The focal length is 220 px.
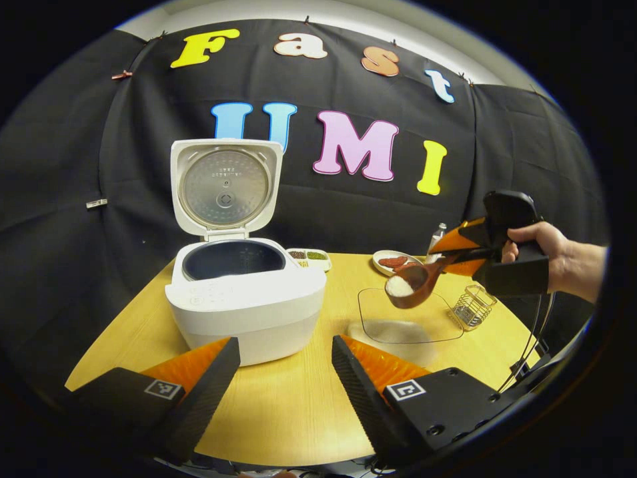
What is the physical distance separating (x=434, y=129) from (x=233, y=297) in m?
1.14

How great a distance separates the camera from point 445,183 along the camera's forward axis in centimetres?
91.7

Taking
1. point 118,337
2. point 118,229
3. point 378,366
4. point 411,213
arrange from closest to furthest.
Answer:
point 378,366, point 118,337, point 118,229, point 411,213

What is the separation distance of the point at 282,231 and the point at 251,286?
61.0 cm

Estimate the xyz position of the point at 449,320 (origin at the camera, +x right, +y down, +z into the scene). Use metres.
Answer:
(0.364, 0.239, 0.458)

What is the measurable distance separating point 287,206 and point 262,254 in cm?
39.6

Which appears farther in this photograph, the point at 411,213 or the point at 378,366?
the point at 411,213

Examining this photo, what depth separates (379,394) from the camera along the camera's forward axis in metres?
0.07

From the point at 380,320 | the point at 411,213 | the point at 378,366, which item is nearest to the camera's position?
the point at 378,366

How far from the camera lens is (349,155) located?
0.80 metres

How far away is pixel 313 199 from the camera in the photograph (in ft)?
2.75

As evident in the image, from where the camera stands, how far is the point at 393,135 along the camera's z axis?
79.8 centimetres

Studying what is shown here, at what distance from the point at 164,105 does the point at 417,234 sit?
4.292 feet

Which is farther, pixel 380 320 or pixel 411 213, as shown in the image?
pixel 411 213

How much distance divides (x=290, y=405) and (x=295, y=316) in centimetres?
17.6

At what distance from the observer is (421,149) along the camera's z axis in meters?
0.84

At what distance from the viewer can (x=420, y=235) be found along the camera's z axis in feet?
3.22

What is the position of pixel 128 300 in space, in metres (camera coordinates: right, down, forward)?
(-0.861, 0.325, 0.651)

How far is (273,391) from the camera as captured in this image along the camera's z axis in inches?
9.98

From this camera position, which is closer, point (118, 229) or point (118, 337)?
point (118, 337)

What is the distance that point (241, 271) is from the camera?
0.49m

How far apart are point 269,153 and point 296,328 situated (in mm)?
392

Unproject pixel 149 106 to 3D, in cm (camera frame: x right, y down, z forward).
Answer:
(-64.0, -63.2, 48.7)
